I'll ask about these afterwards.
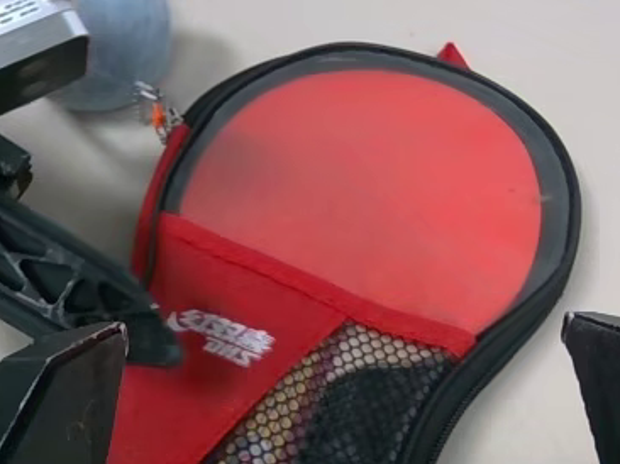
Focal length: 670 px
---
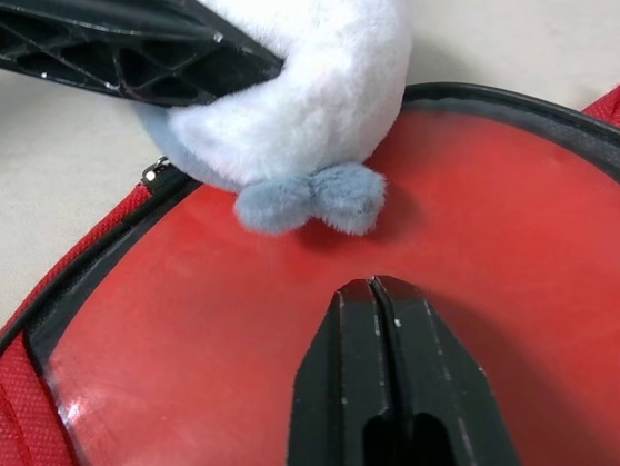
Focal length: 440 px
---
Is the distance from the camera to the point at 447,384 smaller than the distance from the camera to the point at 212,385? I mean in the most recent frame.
yes

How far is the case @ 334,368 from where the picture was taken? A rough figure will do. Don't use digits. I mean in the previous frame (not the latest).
twenty-four centimetres

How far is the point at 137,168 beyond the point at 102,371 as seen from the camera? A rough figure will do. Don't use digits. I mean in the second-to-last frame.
twenty-one centimetres

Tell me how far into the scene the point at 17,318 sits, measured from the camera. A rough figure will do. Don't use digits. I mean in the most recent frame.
twelve centimetres

